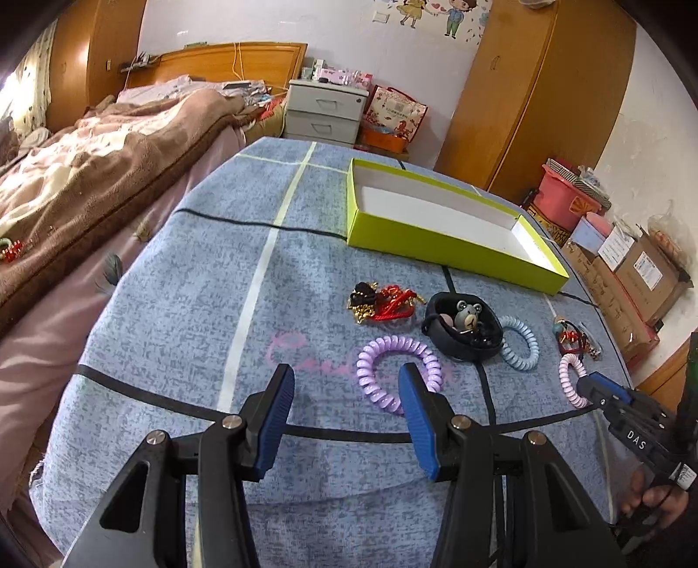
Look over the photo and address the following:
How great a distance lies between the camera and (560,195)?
784 millimetres

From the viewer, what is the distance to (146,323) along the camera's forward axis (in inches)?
5.11

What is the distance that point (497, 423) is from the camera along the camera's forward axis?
13.8cm

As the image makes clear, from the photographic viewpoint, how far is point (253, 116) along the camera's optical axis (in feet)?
2.940

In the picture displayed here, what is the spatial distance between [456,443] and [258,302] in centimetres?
13.6

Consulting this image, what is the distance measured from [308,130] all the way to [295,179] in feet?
3.758

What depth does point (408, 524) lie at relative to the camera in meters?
0.092

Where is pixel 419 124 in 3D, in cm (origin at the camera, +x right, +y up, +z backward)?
(46.6, 109.3, -136.2)

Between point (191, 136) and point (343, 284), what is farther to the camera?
point (191, 136)

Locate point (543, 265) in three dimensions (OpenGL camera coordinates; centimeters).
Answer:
(26.9, 4.8, -28.8)

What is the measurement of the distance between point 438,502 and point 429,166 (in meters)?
1.994

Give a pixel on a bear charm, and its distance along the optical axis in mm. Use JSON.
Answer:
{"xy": [465, 326], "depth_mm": 182}

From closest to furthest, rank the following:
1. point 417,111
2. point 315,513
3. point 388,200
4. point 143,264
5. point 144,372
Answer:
point 315,513
point 144,372
point 143,264
point 388,200
point 417,111

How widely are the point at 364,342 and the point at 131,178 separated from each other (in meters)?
0.514

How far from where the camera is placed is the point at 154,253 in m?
0.164

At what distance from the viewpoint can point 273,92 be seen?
120.1cm

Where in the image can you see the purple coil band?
(395, 372)

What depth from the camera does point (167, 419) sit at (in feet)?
0.331

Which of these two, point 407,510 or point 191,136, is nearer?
point 407,510
